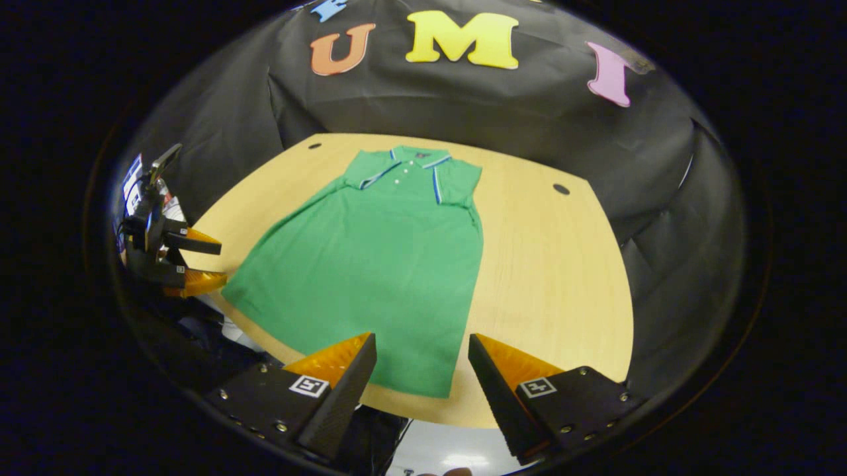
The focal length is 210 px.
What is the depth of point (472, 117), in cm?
54.6
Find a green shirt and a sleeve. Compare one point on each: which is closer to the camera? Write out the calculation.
Green shirt: at (362, 266), depth ≈ 29.8 cm
Sleeve: at (457, 174), depth ≈ 49.6 cm
Depths: 29.8 < 49.6
Closer: green shirt
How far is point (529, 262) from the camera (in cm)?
31.6
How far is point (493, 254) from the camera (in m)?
0.33
